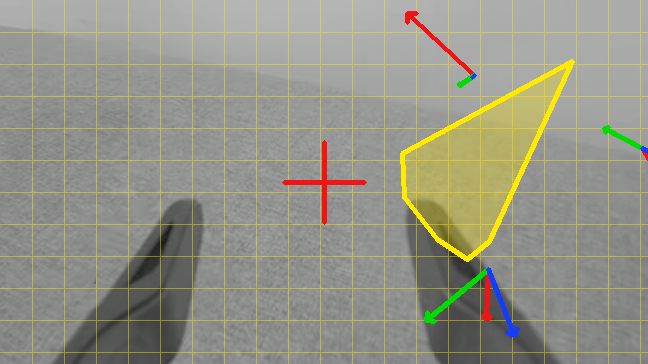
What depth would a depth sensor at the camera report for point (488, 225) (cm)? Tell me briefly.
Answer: 23.4 centimeters, roughly.
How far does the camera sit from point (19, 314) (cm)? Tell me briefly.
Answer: Depth: 19.2 centimeters.
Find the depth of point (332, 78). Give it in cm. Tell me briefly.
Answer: Close to 53.0 centimeters.
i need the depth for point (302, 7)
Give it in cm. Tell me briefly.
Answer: Approximately 50.1 centimeters.
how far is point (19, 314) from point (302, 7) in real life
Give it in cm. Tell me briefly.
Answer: It comes to 39.2 centimeters.
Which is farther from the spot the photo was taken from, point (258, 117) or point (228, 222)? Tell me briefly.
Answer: That would be point (258, 117).
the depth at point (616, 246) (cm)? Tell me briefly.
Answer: I'd say 22.5 centimeters.
